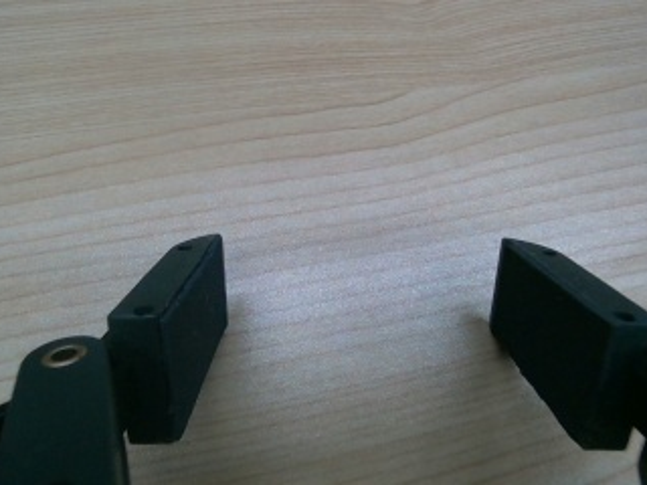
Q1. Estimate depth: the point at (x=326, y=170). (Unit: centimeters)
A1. 13.0 cm.

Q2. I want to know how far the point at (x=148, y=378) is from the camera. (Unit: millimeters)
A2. 64 mm.

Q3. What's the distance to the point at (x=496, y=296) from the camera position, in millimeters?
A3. 94 mm.

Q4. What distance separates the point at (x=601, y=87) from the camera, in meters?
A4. 0.151 m.

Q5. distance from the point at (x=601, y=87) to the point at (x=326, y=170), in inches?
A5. 4.0 in.

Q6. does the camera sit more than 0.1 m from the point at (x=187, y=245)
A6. No.

